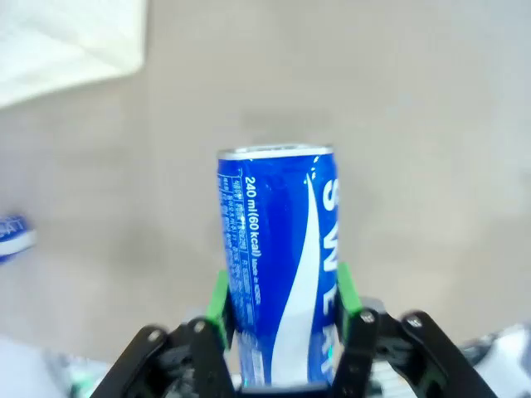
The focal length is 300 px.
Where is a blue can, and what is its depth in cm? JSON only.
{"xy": [279, 190], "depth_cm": 10.5}
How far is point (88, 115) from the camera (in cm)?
26.0
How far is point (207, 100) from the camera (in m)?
0.262
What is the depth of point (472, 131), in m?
0.273
